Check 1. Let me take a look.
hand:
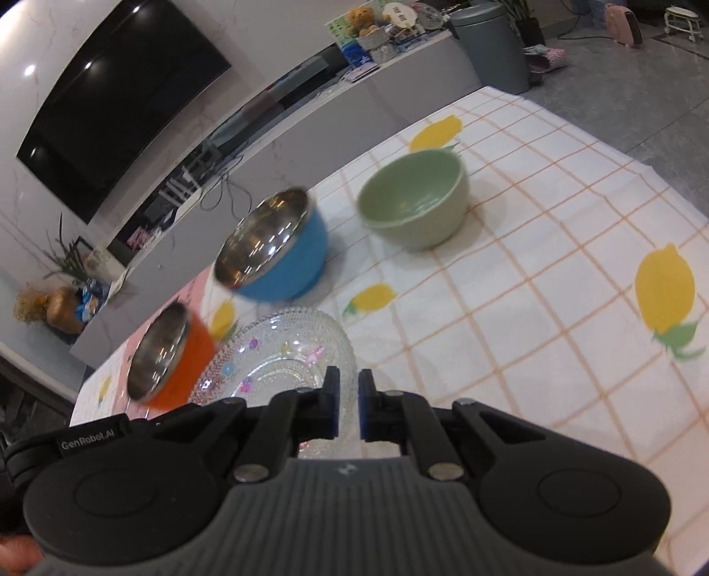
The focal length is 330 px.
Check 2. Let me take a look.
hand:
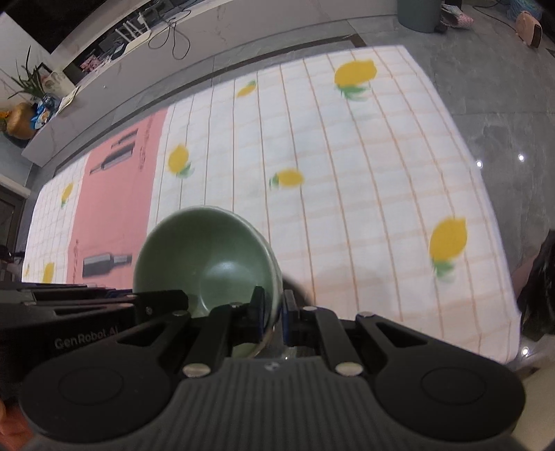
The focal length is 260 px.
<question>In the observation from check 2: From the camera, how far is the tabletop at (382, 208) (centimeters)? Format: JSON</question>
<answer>{"answer_cm": 31.2}</answer>
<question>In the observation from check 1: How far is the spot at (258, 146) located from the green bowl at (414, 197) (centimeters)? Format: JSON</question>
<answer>{"answer_cm": 132.7}</answer>
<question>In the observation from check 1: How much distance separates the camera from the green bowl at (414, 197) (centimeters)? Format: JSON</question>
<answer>{"answer_cm": 29.4}</answer>
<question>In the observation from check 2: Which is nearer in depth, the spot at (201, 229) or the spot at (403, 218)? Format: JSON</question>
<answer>{"answer": "spot at (201, 229)"}</answer>
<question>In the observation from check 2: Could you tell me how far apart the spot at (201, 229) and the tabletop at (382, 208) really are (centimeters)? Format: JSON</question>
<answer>{"answer_cm": 24.3}</answer>
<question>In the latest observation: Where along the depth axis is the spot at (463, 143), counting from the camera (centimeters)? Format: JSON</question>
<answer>{"answer_cm": 30.0}</answer>
